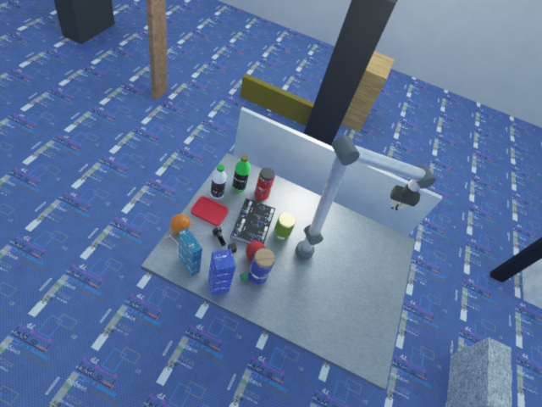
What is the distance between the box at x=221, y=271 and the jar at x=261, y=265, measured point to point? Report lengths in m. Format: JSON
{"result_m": 0.15}

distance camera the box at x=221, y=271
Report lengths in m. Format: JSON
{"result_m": 1.21}

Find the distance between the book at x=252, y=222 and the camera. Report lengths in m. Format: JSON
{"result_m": 1.54}

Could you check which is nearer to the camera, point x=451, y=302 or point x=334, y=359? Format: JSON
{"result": "point x=334, y=359"}

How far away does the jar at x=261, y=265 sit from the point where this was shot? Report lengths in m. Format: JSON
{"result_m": 1.29}

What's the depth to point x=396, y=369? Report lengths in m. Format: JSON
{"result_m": 2.06}

